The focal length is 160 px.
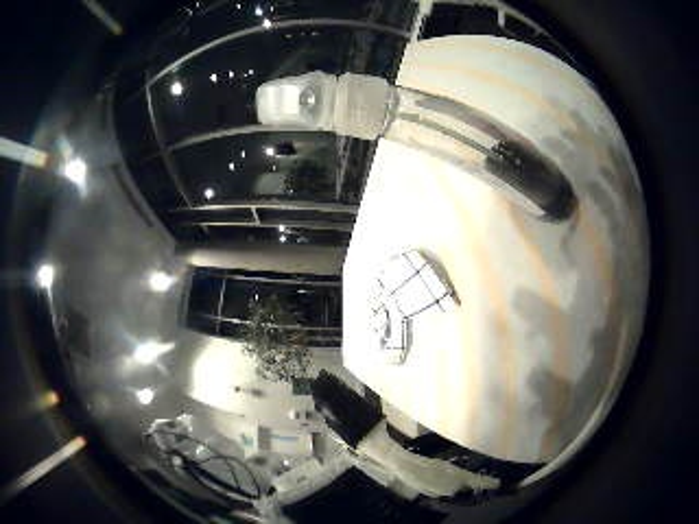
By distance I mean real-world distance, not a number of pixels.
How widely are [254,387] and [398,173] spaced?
4058 millimetres

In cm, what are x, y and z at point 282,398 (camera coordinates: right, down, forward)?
(-121.6, 276.2, 248.9)

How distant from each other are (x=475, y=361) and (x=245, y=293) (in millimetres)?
5070

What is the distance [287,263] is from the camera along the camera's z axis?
9.999 feet

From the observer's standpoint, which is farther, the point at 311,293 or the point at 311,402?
the point at 311,293

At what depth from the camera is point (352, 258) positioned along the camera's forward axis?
1.208 metres

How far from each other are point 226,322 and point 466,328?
16.386 ft

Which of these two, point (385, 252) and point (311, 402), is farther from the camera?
point (311, 402)

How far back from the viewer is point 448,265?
244 millimetres

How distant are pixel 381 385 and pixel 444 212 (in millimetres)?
526

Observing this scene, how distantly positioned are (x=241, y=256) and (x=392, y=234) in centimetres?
332.7

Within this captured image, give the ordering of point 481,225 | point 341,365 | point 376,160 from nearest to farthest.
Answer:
1. point 481,225
2. point 376,160
3. point 341,365

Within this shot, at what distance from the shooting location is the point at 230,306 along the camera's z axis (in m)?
3.851

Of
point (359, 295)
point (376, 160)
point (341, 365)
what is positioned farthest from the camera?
point (341, 365)

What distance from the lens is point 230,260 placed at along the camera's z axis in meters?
2.989

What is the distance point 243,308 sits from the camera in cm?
388.7

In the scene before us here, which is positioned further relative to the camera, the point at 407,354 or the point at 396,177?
the point at 396,177

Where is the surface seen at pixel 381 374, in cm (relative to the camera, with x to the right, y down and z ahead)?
(11.7, 37.5, 45.8)

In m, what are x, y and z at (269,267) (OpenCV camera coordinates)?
(-1.477, 0.184, 3.095)

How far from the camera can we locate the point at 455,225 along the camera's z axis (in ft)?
0.758

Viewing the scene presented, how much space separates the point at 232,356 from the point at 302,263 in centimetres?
265.3

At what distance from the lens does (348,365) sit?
3.400 ft

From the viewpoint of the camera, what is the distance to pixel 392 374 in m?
0.390
